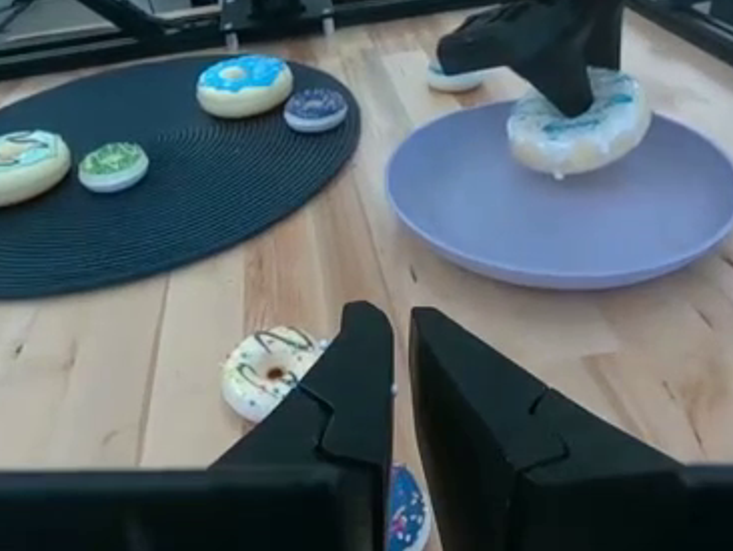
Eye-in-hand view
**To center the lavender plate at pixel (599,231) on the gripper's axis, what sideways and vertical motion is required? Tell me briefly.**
It's 0.134m to the right and 0.075m down.

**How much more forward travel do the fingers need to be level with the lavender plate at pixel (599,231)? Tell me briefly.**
0.238m along the approach axis.

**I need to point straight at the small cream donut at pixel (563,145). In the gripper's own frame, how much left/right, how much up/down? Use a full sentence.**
It's 0.120m to the right and 0.035m down in the gripper's frame.

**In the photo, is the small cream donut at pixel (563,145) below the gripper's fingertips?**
No.

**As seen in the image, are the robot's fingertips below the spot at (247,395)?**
No.

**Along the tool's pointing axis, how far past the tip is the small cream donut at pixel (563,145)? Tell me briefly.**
About 0.272m.

